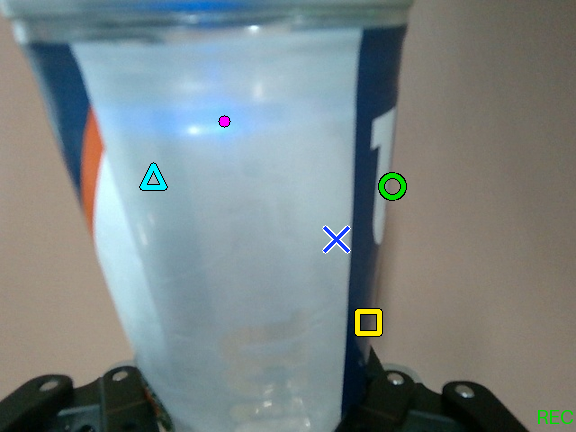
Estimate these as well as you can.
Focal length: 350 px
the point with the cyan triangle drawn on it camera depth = 110 millimeters
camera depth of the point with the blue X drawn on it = 122 millimeters
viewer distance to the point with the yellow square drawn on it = 213 millimeters
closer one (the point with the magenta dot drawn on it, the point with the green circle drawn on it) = the point with the magenta dot drawn on it
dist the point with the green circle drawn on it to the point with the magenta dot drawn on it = 151 millimeters
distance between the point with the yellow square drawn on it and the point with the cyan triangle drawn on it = 157 millimeters
